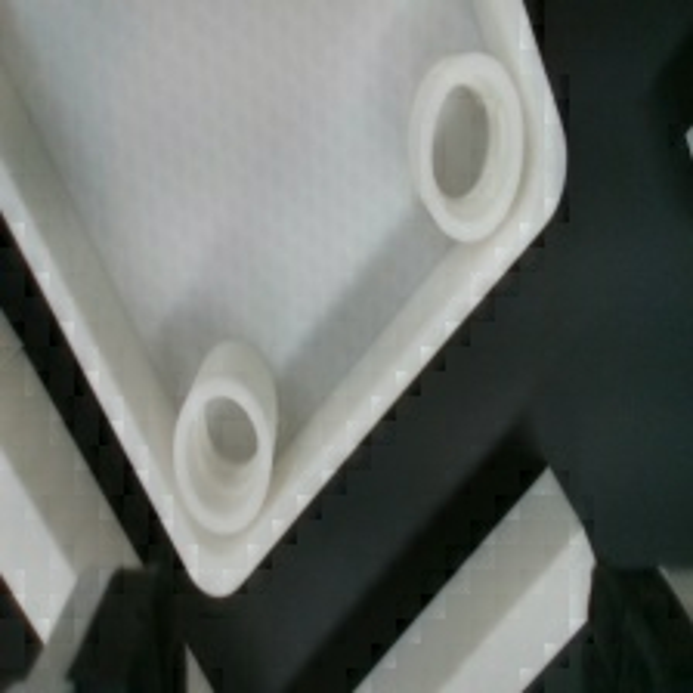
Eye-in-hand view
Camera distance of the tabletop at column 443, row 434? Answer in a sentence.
The tabletop at column 443, row 434 has a depth from the camera of 0.201 metres.
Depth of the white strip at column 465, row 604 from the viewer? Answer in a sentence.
The distance between the lens and the white strip at column 465, row 604 is 0.198 metres.
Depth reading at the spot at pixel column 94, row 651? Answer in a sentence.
The spot at pixel column 94, row 651 is at a depth of 0.067 metres.
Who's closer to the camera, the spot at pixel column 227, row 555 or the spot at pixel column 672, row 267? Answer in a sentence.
Comparing how far the spot at pixel column 227, row 555 and the spot at pixel column 672, row 267 are from the camera, the nearer is the spot at pixel column 227, row 555.
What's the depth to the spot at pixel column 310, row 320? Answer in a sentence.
The picture puts the spot at pixel column 310, row 320 at a depth of 0.190 metres.
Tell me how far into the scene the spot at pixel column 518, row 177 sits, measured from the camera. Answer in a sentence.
The camera sees the spot at pixel column 518, row 177 at a depth of 0.146 metres.
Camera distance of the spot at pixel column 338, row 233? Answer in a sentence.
The estimated depth of the spot at pixel column 338, row 233 from the camera is 0.185 metres.
